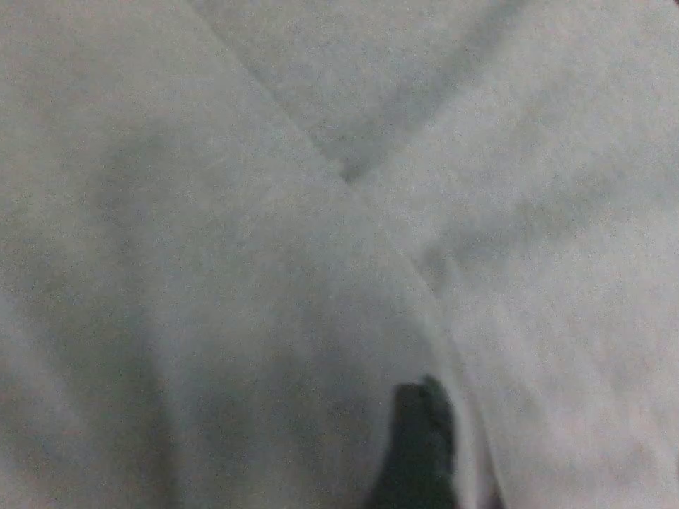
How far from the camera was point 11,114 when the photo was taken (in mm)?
146

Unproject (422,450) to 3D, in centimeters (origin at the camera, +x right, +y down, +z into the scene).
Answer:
(1.2, 2.8, 9.0)

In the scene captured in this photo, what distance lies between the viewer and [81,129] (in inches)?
5.78

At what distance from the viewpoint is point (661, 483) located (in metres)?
0.166

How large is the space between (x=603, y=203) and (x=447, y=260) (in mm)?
42

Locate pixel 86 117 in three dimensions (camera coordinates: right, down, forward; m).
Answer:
(-0.058, -0.031, 0.147)

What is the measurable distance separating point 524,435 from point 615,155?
7.5 cm

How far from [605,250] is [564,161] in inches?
0.98

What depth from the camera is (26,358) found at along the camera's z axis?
14.0 cm

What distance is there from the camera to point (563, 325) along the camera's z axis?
16.6 cm

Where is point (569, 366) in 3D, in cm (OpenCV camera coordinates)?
(5.9, 2.9, 16.6)

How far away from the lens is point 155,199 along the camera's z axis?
14.9cm

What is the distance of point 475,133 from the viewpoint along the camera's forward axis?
0.526 feet

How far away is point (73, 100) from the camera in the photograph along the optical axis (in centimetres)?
14.6

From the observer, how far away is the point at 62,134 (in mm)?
147

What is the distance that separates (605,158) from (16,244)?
0.144 meters

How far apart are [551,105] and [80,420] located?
5.32 inches

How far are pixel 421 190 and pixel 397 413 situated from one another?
0.240ft
